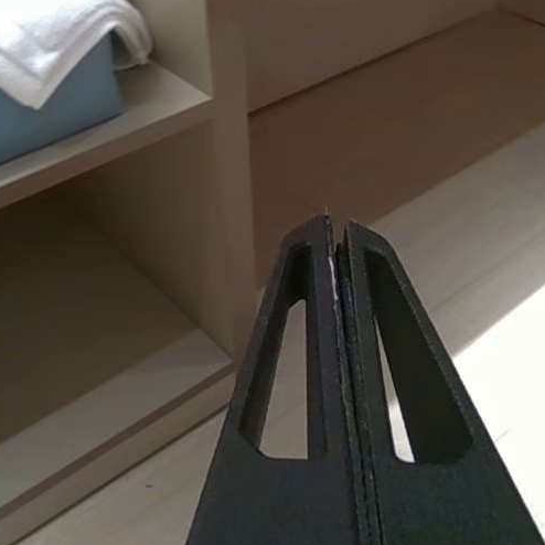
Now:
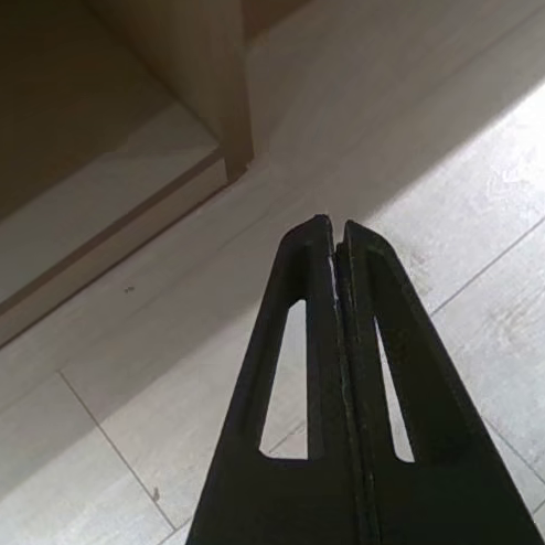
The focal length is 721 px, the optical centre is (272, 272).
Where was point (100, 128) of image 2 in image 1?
[133, 347]
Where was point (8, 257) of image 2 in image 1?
[47, 448]
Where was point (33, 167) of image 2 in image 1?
[75, 376]
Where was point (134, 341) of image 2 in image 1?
[148, 532]
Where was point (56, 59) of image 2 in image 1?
[101, 296]
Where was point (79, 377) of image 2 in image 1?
out of view
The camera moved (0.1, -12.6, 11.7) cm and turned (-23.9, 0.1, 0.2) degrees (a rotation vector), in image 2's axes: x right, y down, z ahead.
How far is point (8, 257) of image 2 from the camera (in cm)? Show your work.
Match in image 1: (47, 448)
Lens distortion: small
With the camera's turn undone = (47, 448) rotated by (23.9, -0.1, -0.2) degrees = (49, 143)
Parallax in y = 143 - 257 = -114 px
Pixels from centre = 143 - 272 = -129 px
Depth = (focal length * move down - pixels from centre * move ahead) / parallax = (721 * (-12.6) - (-129) * 11.7) / (-114) = (-9084.6 - (-1509.3)) / (-114) = -7575.3 / (-114) = 66.5 cm
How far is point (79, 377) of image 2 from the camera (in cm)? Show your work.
Match in image 1: out of view, so can't triangulate
Depth by eye: about 70.9 cm
